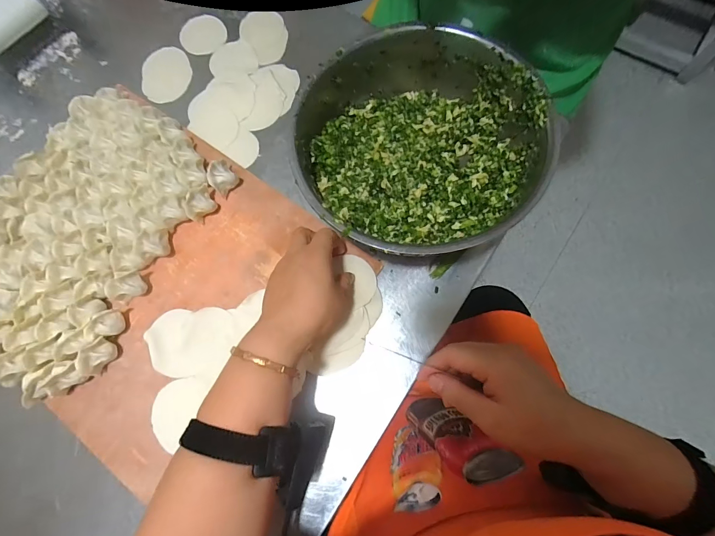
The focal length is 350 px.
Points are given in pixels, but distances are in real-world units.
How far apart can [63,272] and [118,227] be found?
80 millimetres

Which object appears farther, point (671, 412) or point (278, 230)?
point (671, 412)

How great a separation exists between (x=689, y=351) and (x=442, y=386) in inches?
44.71

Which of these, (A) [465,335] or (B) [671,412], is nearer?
(A) [465,335]

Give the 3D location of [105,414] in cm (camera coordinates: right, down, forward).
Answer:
(-28.0, 16.2, 38.3)

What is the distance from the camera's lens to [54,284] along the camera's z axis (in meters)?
0.403

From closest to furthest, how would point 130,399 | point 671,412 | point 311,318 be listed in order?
point 311,318 → point 130,399 → point 671,412

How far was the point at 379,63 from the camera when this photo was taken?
1.444ft

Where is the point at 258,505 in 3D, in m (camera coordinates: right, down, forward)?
(-0.072, 0.174, 0.253)

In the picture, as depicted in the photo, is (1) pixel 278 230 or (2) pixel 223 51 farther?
(2) pixel 223 51

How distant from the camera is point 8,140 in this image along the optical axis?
50.0cm

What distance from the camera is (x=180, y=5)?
557 mm

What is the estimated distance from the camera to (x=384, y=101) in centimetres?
46.7

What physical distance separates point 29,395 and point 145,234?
0.675 ft

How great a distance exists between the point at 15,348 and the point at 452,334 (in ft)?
1.964

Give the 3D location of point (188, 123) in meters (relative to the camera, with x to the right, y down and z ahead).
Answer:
(-0.242, -0.208, 0.495)

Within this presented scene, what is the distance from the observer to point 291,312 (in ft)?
0.998

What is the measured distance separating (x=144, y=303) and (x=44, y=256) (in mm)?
131

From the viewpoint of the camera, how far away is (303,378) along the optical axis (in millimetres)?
386

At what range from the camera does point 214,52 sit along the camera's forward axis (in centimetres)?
52.7

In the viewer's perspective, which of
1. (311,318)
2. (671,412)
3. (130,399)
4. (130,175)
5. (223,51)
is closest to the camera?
(311,318)

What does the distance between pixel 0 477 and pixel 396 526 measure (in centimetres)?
44.3

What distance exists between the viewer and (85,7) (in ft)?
1.869
